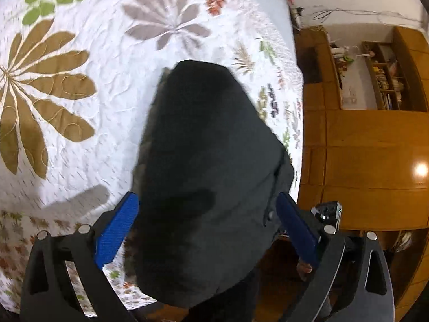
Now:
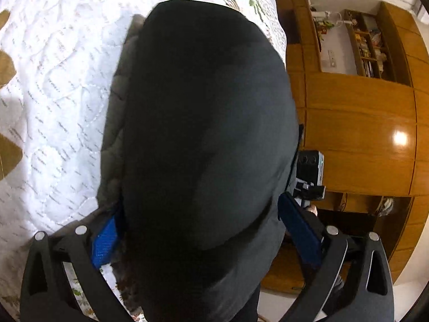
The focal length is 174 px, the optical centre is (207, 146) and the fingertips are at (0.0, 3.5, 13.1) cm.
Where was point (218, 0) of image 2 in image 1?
[227, 50]
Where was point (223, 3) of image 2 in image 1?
[232, 53]
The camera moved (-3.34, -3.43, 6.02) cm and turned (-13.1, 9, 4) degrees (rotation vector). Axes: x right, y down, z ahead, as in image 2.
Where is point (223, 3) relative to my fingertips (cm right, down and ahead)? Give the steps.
Match in image 1: (232, 53)
Lens distortion: too large to triangulate
Estimated depth ≈ 17.7 cm
Right of the camera ≈ 2.3 cm
Down from the camera ≈ -19.6 cm
Offset = (right, down, depth) - fingertips = (2.3, -19.6, 17.7) - (0.0, 3.5, 13.1) = (2.3, -23.1, 4.6) cm
Between the fingers? no
